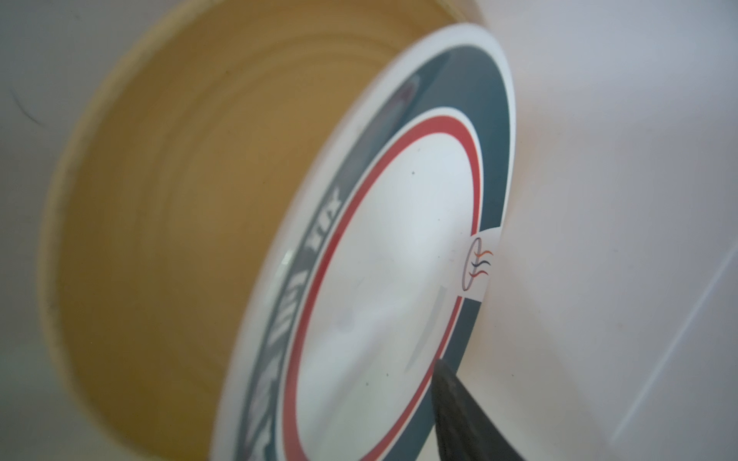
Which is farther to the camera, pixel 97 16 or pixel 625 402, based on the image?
pixel 625 402

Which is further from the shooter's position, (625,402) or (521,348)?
(521,348)

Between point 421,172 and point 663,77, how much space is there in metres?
0.091

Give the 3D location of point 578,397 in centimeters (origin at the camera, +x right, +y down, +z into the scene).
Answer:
(11.7, 8.8, 14.2)

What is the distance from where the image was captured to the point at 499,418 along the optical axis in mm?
164

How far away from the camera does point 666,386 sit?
0.117 metres

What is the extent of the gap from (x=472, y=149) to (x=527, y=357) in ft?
0.429

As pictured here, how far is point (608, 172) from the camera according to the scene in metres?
0.126

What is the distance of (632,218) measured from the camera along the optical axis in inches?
4.80

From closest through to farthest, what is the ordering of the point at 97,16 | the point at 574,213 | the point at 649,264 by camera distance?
the point at 97,16 → the point at 649,264 → the point at 574,213

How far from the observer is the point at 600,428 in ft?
0.440

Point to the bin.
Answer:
(383, 279)

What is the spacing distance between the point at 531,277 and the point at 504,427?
0.088 m

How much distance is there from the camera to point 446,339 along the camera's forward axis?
0.168 meters

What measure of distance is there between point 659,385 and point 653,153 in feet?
0.323

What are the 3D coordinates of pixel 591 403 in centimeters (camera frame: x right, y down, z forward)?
(12.0, 8.8, 13.8)

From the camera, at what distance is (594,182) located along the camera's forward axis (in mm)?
132

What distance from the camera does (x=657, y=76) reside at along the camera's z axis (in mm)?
94
